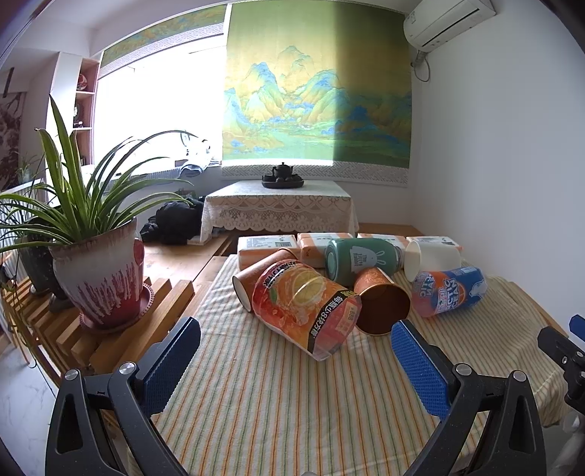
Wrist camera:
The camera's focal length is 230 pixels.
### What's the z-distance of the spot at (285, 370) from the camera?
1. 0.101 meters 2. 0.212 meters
2

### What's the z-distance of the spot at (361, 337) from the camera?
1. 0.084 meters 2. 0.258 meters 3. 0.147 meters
2

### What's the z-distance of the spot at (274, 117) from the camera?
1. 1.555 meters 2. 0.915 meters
1

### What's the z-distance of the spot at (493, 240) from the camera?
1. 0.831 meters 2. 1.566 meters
1

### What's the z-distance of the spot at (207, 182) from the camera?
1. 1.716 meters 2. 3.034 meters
1

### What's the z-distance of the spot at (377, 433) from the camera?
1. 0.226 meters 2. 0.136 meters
2

